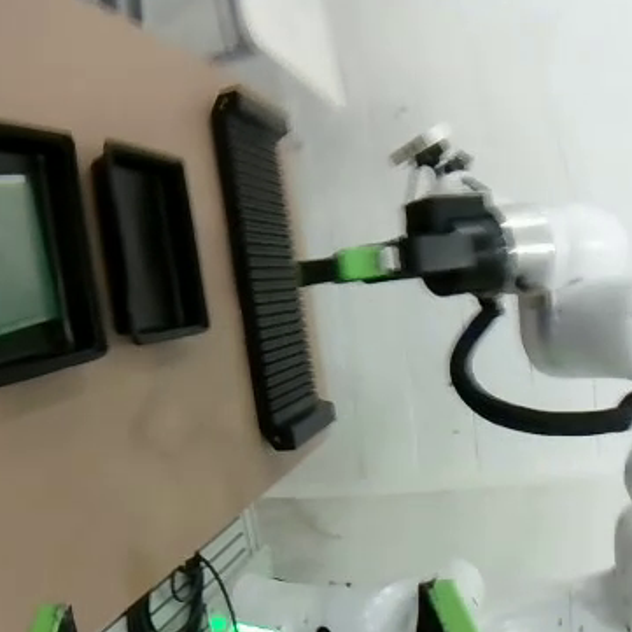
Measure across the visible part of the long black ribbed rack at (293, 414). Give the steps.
Real span ≈ 46.8 cm
Edge pixels: (242, 93), (301, 443)
Span in pixels = √((301 − 242)² + (443 − 93)²) = 355 px
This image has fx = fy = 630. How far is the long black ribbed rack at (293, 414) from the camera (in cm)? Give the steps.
Distance from the camera = focal length × real span ÷ span in pixels = 630 × 46.8 ÷ 355 = 83.1 cm
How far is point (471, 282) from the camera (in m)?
0.528
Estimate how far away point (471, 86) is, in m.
1.698
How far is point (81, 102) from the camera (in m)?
0.525
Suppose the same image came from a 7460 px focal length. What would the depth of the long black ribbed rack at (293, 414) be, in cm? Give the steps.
Distance from the camera = focal length × real span ÷ span in pixels = 7460 × 46.8 ÷ 355 = 983.5 cm
